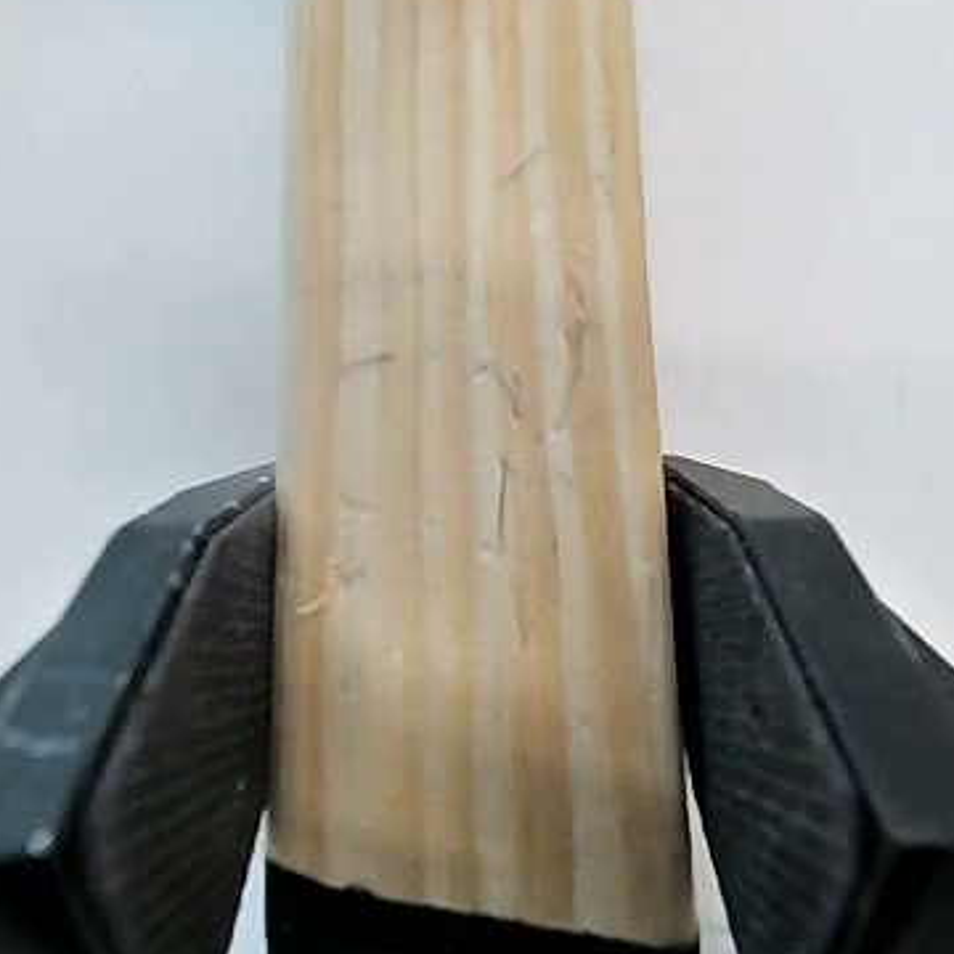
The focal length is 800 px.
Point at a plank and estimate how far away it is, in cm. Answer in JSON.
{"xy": [478, 740], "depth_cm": 7.5}
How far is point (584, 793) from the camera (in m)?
0.075
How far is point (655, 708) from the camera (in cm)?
7.6
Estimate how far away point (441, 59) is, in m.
0.091
